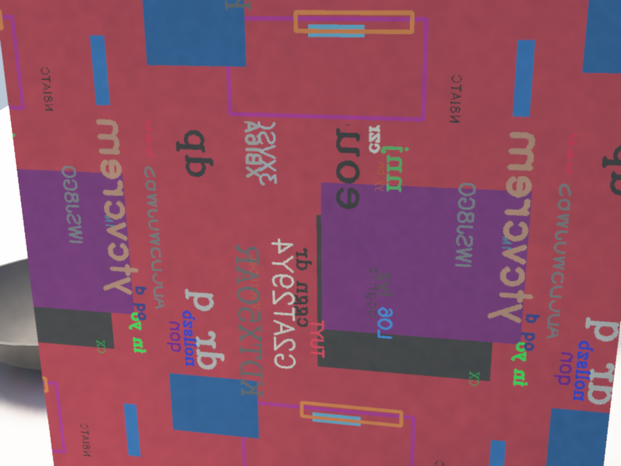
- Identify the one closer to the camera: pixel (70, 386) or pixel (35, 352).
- Pixel (70, 386) sits closer.
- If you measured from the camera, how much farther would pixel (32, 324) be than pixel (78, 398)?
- Just about 11.2in.
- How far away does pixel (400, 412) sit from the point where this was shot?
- 12.5in, roughly.
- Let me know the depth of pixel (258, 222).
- 12.0in or so.
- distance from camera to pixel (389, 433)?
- 12.6in from the camera.
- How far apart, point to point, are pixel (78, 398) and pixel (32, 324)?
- Roughly 12.0in.
